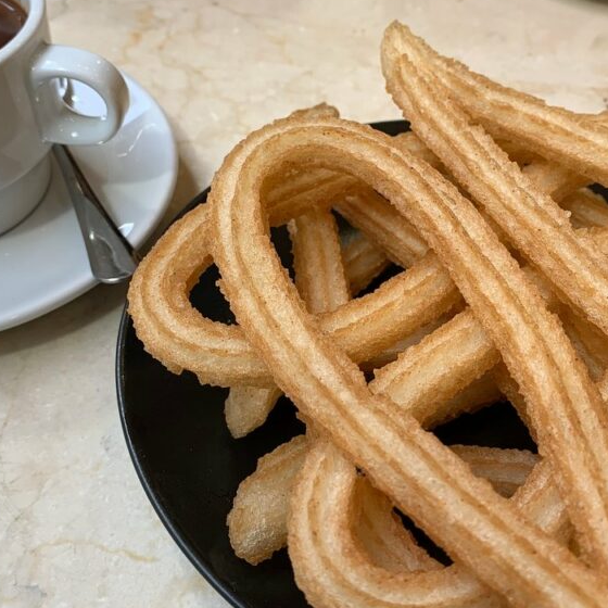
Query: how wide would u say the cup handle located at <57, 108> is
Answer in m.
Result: Maybe 0.027 m.
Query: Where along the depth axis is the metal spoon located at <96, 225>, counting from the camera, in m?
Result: It's 0.331 m away.
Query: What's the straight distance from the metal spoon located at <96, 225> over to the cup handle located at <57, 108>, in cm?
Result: 3.6 cm
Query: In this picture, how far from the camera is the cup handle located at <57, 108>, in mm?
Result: About 331 mm.
